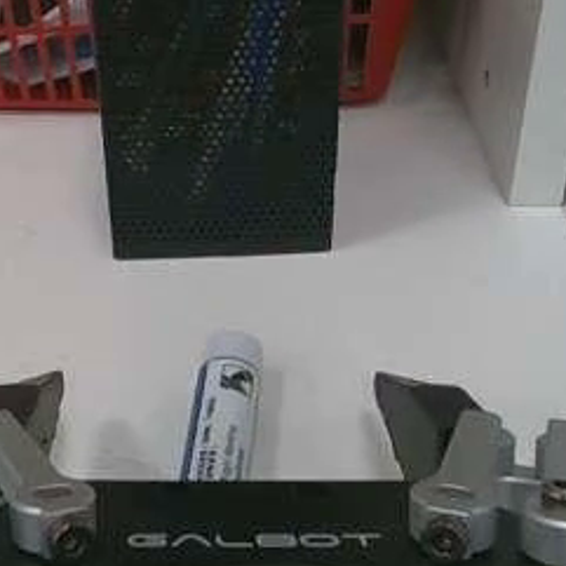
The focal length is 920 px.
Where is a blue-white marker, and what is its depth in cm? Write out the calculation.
Pixel: (217, 407)
Edges: (192, 403), (257, 413)
Size in pixels = √((257 − 192)² + (413 − 403)²) = 66 px
Real size ≈ 1.6 cm
Depth = focal length × real size / size in pixels = 920 × 1.6 / 66 = 22.3 cm
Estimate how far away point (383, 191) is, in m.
0.328
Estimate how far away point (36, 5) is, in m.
0.357
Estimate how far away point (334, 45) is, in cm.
26.5
